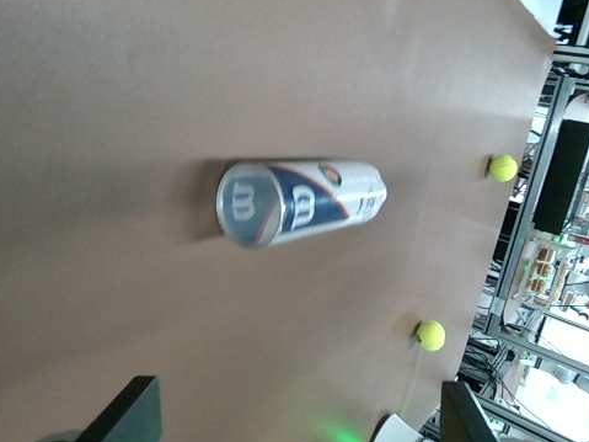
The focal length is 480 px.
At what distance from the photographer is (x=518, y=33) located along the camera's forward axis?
1.043 m

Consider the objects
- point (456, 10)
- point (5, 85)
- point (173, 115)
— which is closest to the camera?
point (5, 85)

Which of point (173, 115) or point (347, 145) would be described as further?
point (347, 145)

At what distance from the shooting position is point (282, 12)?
1.428 ft

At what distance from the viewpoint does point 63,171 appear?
32.1cm

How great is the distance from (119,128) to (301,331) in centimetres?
39.1

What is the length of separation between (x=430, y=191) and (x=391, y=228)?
0.497 ft

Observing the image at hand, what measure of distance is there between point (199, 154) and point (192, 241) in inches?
3.11

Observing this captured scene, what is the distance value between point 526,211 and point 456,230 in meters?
1.134

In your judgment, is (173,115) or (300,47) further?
(300,47)

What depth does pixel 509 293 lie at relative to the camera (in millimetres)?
2153

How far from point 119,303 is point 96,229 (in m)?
0.069

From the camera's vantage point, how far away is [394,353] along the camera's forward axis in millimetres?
1002

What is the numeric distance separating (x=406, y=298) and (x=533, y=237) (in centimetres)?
150.5

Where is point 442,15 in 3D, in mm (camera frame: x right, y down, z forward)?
(223, -310, 704)

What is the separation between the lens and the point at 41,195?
31.4 cm

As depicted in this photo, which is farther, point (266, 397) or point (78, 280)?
point (266, 397)

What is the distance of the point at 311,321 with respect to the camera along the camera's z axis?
0.658 m

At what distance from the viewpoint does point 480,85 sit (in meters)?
0.935

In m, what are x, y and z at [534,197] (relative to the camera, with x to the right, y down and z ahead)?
(1.059, -0.103, 2.023)

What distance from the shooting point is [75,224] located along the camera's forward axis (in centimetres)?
33.9

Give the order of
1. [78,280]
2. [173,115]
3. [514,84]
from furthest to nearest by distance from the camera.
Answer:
1. [514,84]
2. [173,115]
3. [78,280]

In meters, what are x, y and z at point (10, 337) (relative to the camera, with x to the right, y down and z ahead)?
(-0.186, 0.077, 0.325)
